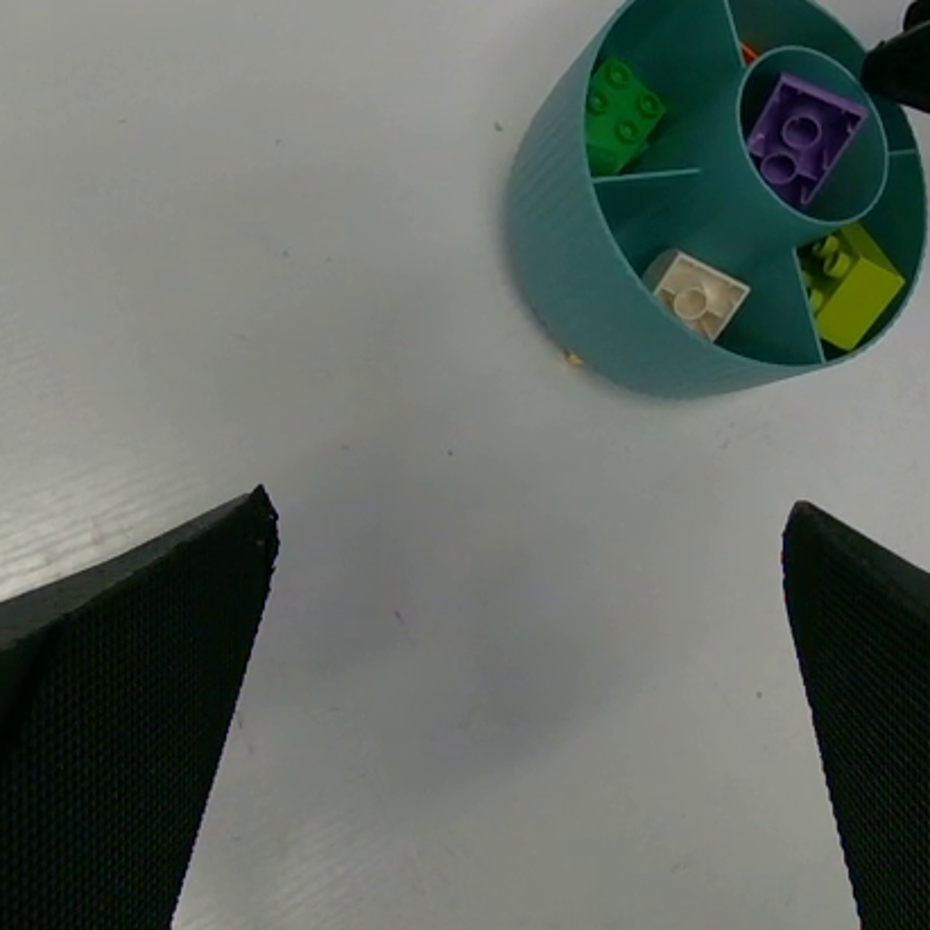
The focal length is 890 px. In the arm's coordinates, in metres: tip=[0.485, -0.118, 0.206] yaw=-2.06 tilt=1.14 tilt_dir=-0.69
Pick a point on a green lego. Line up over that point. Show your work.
Green lego: at (623, 114)
Where the gripper would land: (342, 559)
Error right in the image ~ 0.089 m
Error up in the image ~ 0.171 m
Image right, in the arm's axes = (cos(yaw), sin(yaw)) = (cos(-2.06), sin(-2.06)) = (-0.470, -0.883)
Image up, in the arm's axes = (-sin(yaw), cos(yaw)) = (0.883, -0.470)
Move = error right * image right + error up * image up = 0.089 * (-0.470, -0.883) + 0.171 * (0.883, -0.470) = (0.109, -0.159) m
New position = tip + move = (0.485, -0.118) + (0.109, -0.159) = (0.594, -0.277) m
Distance to move = sqrt(0.109**2 + (-0.159)**2) = 0.193 m
Lined up already (within 0.02 m)? 0.193 >= 0.02, so no
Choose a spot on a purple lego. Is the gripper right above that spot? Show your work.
Purple lego: at (804, 132)
Where the gripper would land: (342, 559)
Error right in the image ~ 0.129 m
Error up in the image ~ 0.143 m
Image right, in the arm's axes = (cos(yaw), sin(yaw)) = (cos(-2.06), sin(-2.06)) = (-0.470, -0.883)
Image up, in the arm's axes = (-sin(yaw), cos(yaw)) = (0.883, -0.470)
Move = error right * image right + error up * image up = 0.129 * (-0.470, -0.883) + 0.143 * (0.883, -0.470) = (0.066, -0.181) m
New position = tip + move = (0.485, -0.118) + (0.066, -0.181) = (0.551, -0.299) m
Distance to move = sqrt(0.066**2 + (-0.181)**2) = 0.193 m
Lined up (within 0.02 m)? 0.193 >= 0.02, so no
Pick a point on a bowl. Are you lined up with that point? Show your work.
Bowl: at (584, 293)
Where the gripper would land: (342, 559)
Error right in the image ~ 0.067 m
Error up in the image ~ 0.091 m
Image right, in the arm's axes = (cos(yaw), sin(yaw)) = (cos(-2.06), sin(-2.06)) = (-0.470, -0.883)
Image up, in the arm's axes = (-sin(yaw), cos(yaw)) = (0.883, -0.470)
Move = error right * image right + error up * image up = 0.067 * (-0.470, -0.883) + 0.091 * (0.883, -0.470) = (0.049, -0.102) m
New position = tip + move = (0.485, -0.118) + (0.049, -0.102) = (0.534, -0.220) m
Distance to move = sqrt(0.049**2 + (-0.102)**2) = 0.113 m
Lined up (within 0.02 m)? 0.113 >= 0.02, so no
